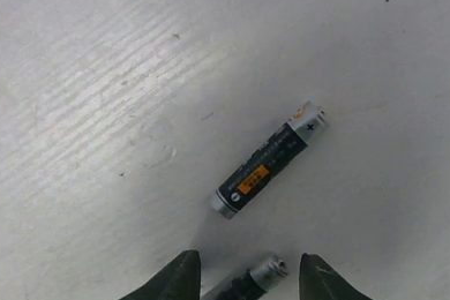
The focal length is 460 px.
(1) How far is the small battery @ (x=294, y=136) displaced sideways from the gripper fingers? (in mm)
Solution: 14 mm to the right.
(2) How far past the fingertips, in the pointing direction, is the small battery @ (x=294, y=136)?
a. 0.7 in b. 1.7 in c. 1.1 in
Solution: a
